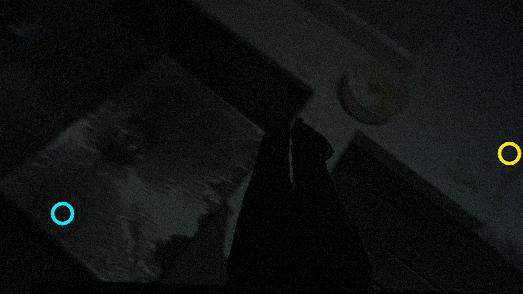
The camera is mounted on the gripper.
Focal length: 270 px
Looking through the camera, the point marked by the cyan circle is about 53.9 cm away.
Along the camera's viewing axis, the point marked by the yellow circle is 54.1 cm out.
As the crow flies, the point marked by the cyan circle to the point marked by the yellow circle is 92.5 cm.
